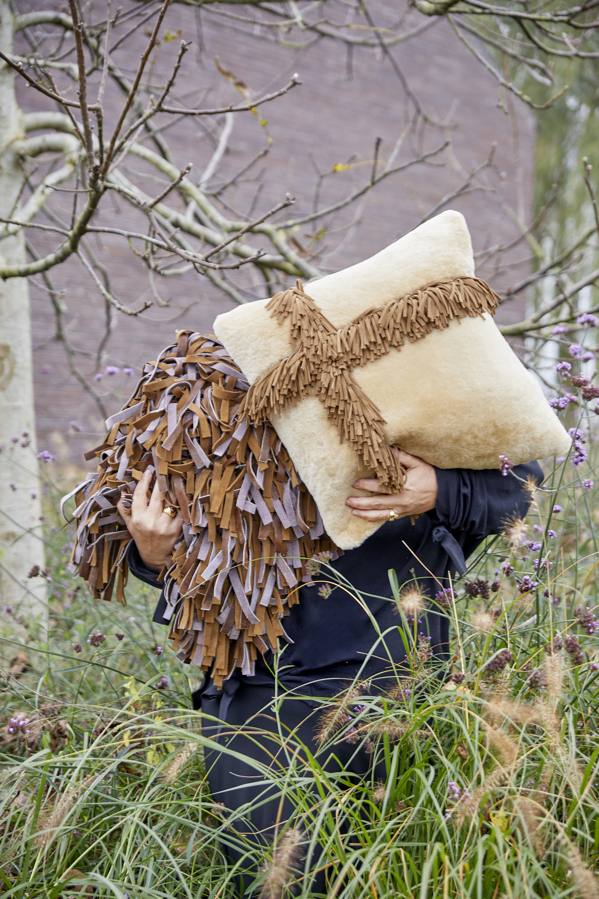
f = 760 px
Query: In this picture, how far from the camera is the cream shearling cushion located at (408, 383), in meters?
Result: Roughly 1.42 m.
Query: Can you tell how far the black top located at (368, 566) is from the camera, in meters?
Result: Depth: 1.54 m.
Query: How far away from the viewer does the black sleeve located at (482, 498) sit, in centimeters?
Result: 149 cm or so.
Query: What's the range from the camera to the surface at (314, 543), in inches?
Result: Around 60 in.
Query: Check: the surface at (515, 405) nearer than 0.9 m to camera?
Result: no
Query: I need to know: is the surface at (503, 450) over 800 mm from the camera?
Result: yes
